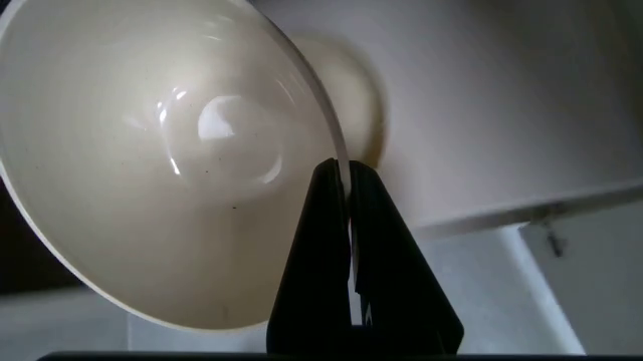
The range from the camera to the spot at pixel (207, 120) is 6 in.
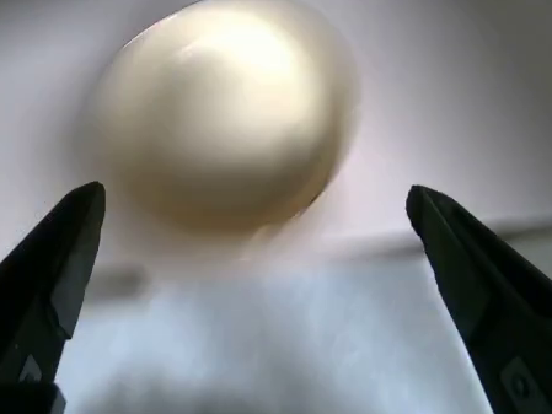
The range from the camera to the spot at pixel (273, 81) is 10 in.
